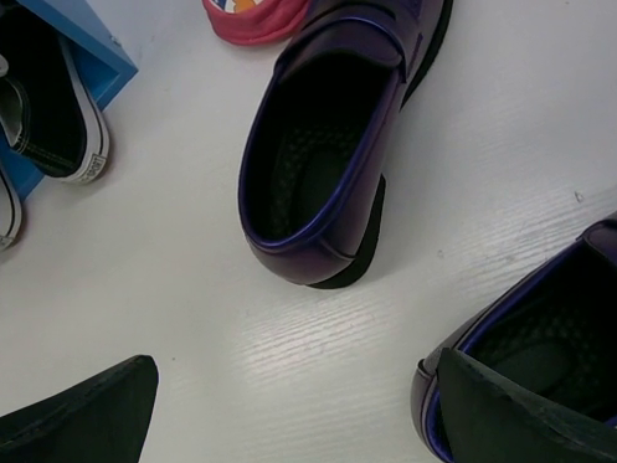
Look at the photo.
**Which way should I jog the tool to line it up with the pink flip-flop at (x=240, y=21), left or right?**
left

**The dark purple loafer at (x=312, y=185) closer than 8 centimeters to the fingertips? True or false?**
false

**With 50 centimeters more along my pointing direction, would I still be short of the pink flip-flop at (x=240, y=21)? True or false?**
false

